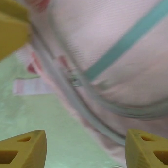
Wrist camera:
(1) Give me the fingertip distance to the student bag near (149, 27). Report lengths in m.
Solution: around 0.090m
